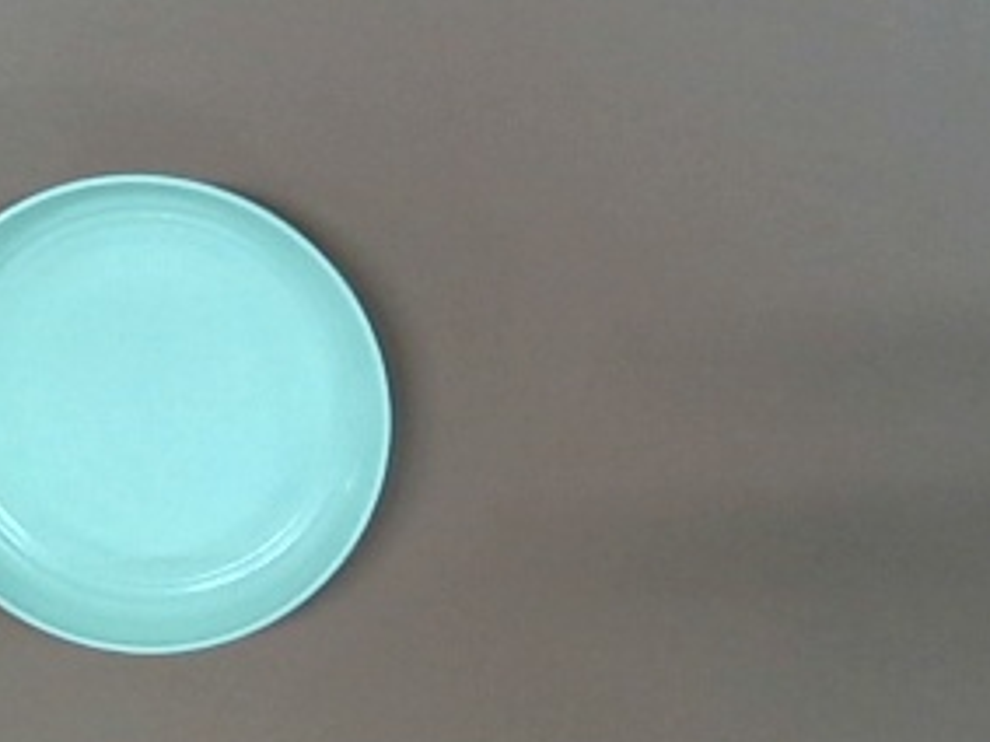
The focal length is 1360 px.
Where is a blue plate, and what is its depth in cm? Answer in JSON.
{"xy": [138, 386], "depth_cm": 56.0}
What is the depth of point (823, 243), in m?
0.55
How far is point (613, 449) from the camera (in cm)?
56.7
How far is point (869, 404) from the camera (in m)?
0.56
